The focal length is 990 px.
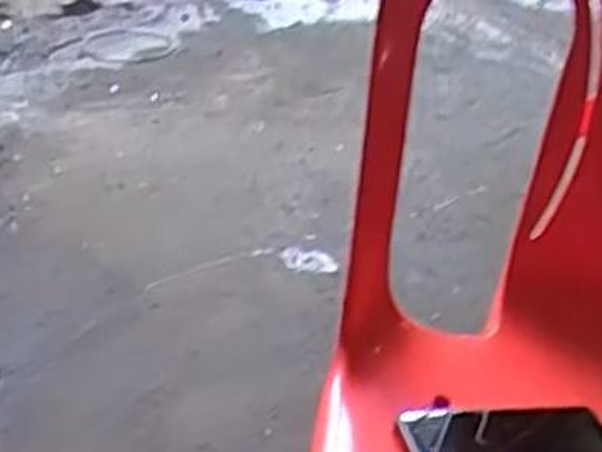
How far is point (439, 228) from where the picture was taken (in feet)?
5.630

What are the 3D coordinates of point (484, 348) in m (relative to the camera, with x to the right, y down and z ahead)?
(0.146, 0.097, 0.784)

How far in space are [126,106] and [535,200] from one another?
1278mm

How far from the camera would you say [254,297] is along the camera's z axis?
148.3cm

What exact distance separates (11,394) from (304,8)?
1.713m

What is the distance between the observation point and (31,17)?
88.37 inches

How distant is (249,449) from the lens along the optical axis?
1.188 meters

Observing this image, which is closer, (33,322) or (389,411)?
(389,411)

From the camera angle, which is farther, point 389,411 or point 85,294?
point 85,294

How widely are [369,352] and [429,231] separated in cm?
100.5

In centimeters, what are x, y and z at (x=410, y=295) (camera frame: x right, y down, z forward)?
(17.0, 10.8, 153.8)

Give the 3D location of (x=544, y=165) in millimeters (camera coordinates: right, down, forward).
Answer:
(196, -49, 795)

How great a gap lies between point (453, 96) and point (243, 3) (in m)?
0.702

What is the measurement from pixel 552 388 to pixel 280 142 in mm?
1296

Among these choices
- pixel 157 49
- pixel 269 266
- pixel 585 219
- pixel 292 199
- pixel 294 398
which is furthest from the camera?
pixel 157 49

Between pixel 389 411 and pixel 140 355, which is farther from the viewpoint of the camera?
pixel 140 355

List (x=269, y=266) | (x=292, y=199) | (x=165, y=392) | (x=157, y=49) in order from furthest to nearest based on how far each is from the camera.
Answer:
(x=157, y=49) → (x=292, y=199) → (x=269, y=266) → (x=165, y=392)

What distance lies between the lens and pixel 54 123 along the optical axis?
185.3 centimetres

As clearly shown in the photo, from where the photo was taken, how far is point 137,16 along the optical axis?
241.7 cm

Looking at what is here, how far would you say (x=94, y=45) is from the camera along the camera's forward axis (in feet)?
7.480

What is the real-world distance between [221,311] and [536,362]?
28.90 inches

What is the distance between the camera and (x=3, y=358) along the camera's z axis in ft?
4.266

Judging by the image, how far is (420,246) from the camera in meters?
1.668
